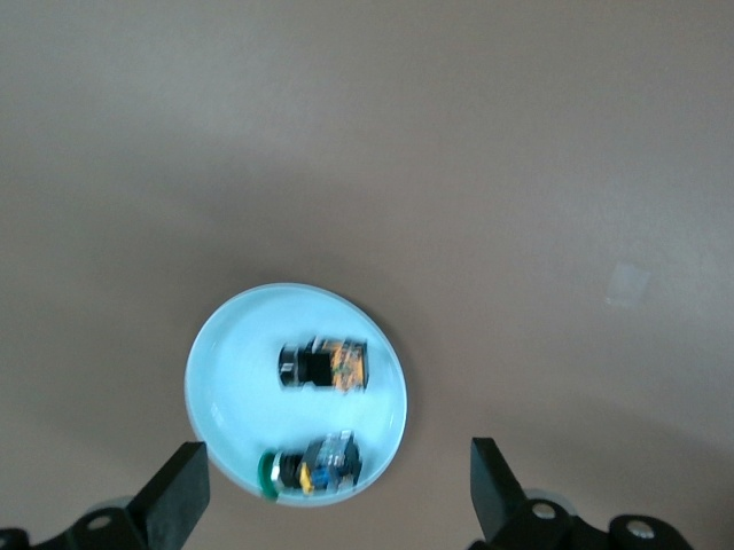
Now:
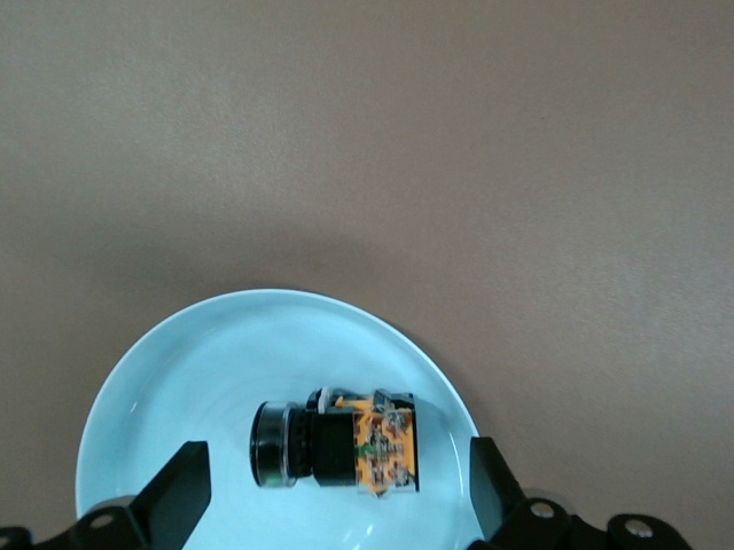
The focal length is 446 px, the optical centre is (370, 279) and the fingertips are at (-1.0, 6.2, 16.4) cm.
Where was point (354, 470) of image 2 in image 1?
[331, 380]
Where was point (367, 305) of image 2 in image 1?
[347, 292]
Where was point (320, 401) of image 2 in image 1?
[314, 344]
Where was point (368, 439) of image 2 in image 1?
[339, 363]
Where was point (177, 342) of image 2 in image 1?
[236, 310]
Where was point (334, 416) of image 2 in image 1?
[321, 355]
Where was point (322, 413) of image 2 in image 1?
[315, 350]
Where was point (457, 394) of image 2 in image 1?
[391, 346]
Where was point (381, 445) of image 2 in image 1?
[345, 367]
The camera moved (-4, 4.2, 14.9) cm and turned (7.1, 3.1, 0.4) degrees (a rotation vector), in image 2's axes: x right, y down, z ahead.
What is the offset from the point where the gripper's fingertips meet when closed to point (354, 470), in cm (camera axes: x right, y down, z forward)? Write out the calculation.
In image 1: (331, 380)
Lens distortion: small
With the camera's turn undone = (331, 380) rotated by (-7.1, -3.1, -0.4) degrees = (306, 441)
Disparity in x = 306 − 354 = -48 px
Pixels from centre = 306 − 370 = -64 px
Depth = (focal length × move right − pixels from centre × move ahead) / disparity = (446 × (-4) − (-64) × 14.9) / (-48) = (-1784 − (-953.6)) / (-48) = -830.4 / (-48) = 17.3 cm
Right of the camera = (x − centre x) × depth / focal length = (354 − 370) × 17.3 / 446 = -0.6 cm
Down from the camera = (y − centre y) × depth / focal length = (470 − 279) × 17.3 / 446 = 7.4 cm
From the fingertips = (right, down, depth) − fingertips = (-0.6, 7.4, 17.3) − (-1.0, 6.2, 16.4) = (0.4, 1.2, 0.9) cm
Between the fingers? maybe
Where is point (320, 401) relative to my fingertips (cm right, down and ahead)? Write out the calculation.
In image 1: (314, 344)
Lens distortion: small
With the camera's turn undone = (314, 344) rotated by (-7.1, -3.1, -0.4) degrees = (288, 403)
Disparity in x = 288 − 320 = -32 px
Pixels from centre = 288 − 370 = -82 px
Depth = (focal length × move right − pixels from centre × move ahead) / disparity = (446 × (-4) − (-82) × 14.9) / (-32) = (-1784 − (-1221.8)) / (-32) = -562.2 / (-32) = 17.6 cm
Right of the camera = (x − centre x) × depth / focal length = (320 − 370) × 17.6 / 446 = -2.0 cm
Down from the camera = (y − centre y) × depth / focal length = (401 − 279) × 17.6 / 446 = 4.8 cm
From the fingertips = (right, down, depth) − fingertips = (-2.0, 4.8, 17.6) − (-1.0, 6.2, 16.4) = (-1.0, -1.4, 1.2) cm
Between the fingers? maybe
